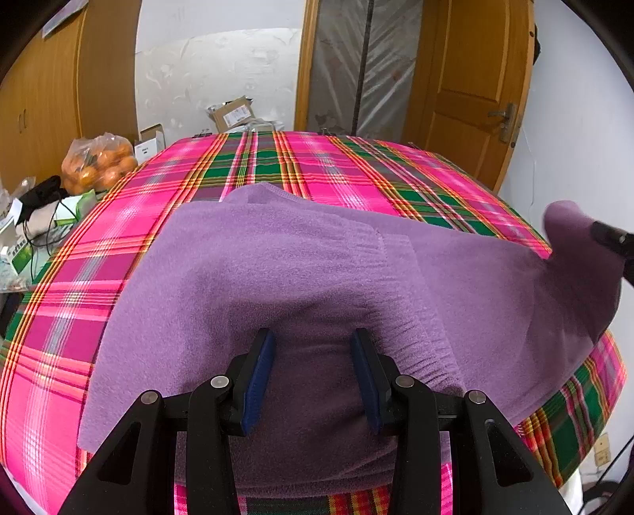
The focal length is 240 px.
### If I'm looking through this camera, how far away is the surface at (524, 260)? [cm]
19.4

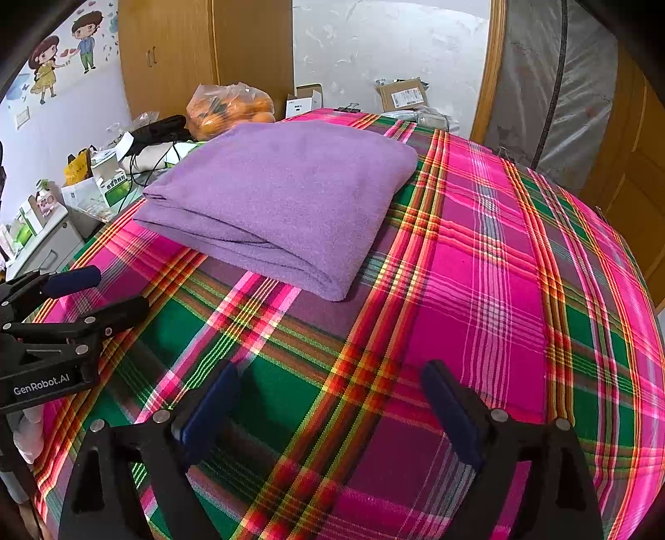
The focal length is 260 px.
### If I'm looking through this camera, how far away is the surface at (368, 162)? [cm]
18.3

